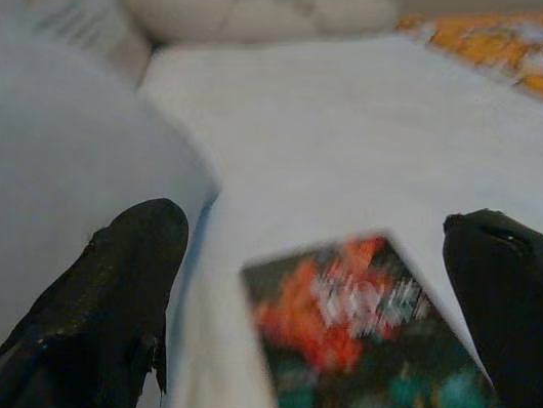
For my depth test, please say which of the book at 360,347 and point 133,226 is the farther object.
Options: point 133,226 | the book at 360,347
the book at 360,347
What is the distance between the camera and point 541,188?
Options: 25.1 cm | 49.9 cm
49.9 cm
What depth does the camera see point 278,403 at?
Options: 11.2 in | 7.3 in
11.2 in
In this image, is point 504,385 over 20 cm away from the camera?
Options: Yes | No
No
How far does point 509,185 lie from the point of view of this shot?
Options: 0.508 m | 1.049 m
0.508 m
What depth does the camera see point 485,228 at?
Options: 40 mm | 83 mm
83 mm
